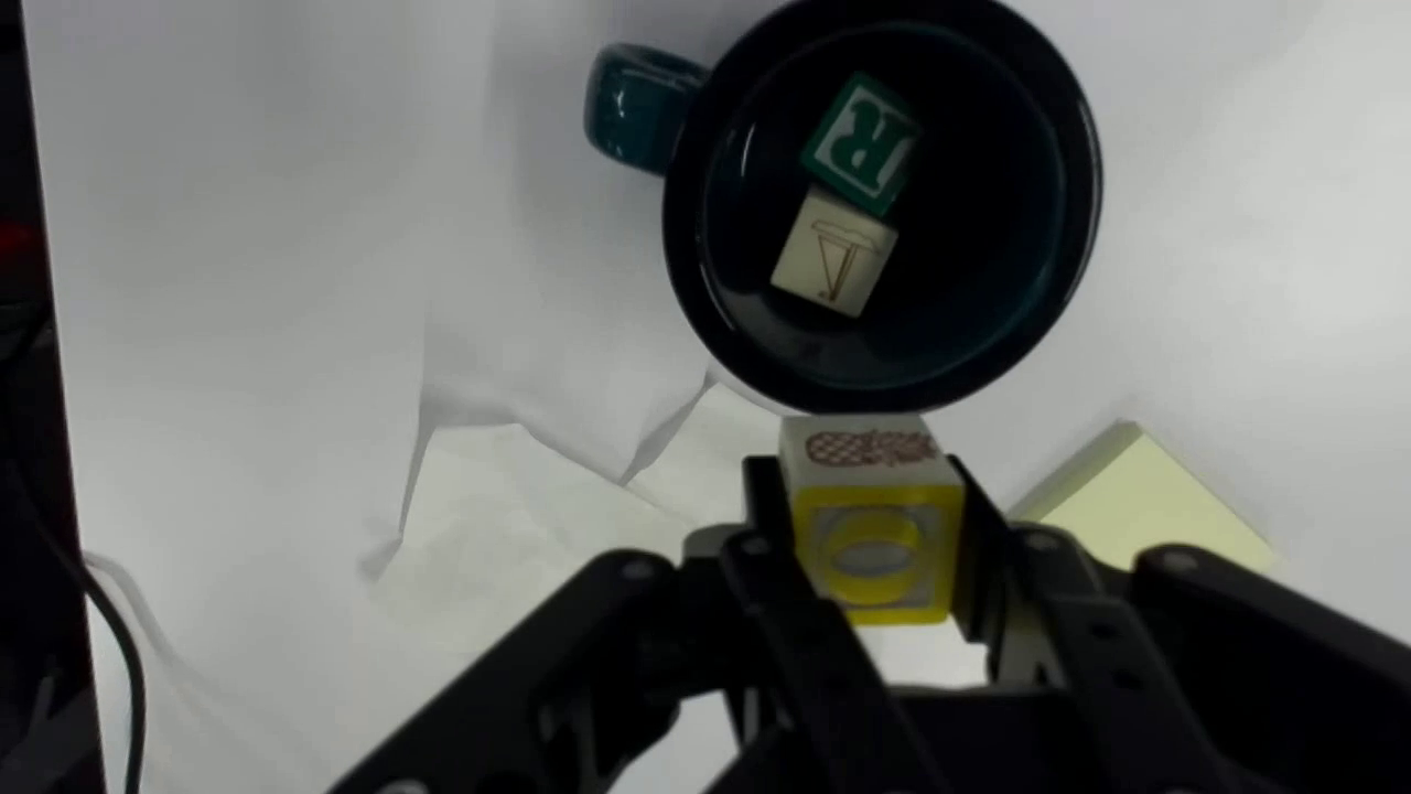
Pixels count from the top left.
Q: After a horizontal flip of this frame, like a selfie preview, where would the mug appear: right or left?
A: left
Q: If the image were mistakenly rotated a full 360 degrees, which side of centre would the mug land on, left or right?
A: right
